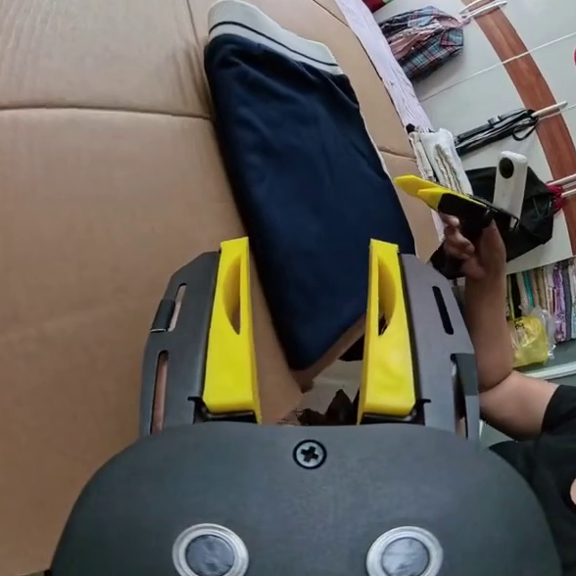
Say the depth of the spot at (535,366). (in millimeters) The camera is 1877 millimeters from the spot at (535,366).
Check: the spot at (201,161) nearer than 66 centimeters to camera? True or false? True.
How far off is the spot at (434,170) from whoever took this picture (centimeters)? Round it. Estimated at 100 centimeters.
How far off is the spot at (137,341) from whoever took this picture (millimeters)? The depth is 222 millimeters.
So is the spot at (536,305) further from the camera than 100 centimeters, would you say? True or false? True.
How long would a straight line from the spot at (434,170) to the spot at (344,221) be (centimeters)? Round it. I get 88 centimeters.
